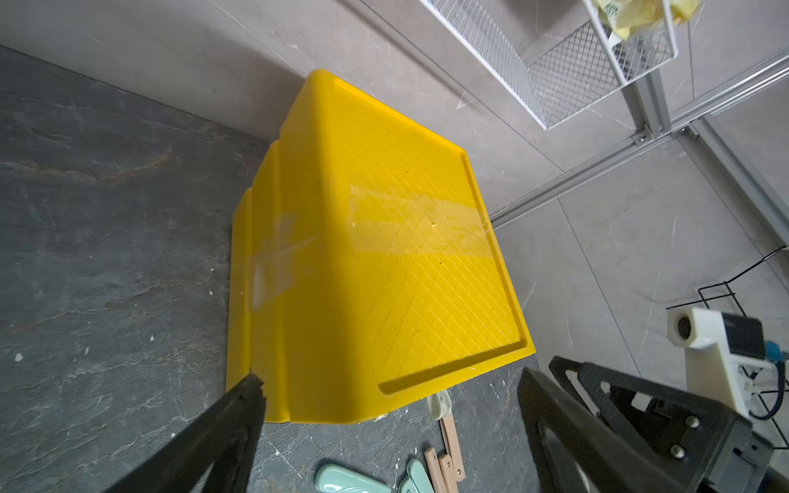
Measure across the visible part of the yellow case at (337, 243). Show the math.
Actual span ≈ 19.8 cm
Opposite edges: (291, 110), (395, 410)
Apparent span = √((395 − 291)² + (410 − 110)²) = 318 px
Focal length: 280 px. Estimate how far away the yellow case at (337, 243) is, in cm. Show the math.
Distance from the camera = focal length × actual span ÷ apparent span = 280 × 19.8 ÷ 318 = 17.4 cm
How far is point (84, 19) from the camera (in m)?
0.265
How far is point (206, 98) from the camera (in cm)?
35.3
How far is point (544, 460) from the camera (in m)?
0.082
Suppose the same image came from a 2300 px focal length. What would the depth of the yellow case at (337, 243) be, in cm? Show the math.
Distance from the camera = focal length × actual span ÷ apparent span = 2300 × 19.8 ÷ 318 = 143.2 cm
